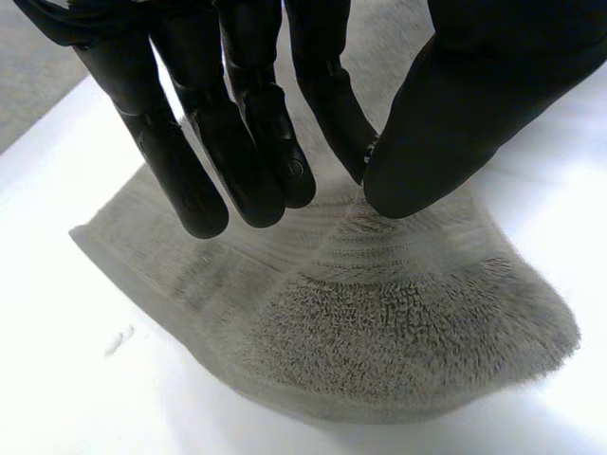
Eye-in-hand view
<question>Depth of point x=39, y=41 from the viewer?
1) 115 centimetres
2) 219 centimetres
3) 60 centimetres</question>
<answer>3</answer>
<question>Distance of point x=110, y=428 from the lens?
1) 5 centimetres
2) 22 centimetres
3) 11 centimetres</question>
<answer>2</answer>
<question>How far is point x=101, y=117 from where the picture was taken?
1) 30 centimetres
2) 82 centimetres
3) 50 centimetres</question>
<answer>3</answer>
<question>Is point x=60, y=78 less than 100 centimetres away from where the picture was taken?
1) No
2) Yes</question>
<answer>2</answer>
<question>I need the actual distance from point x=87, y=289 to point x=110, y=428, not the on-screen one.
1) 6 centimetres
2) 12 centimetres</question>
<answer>2</answer>
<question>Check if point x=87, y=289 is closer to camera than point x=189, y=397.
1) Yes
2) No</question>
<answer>2</answer>
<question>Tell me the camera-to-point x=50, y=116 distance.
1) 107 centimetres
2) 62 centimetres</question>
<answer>2</answer>
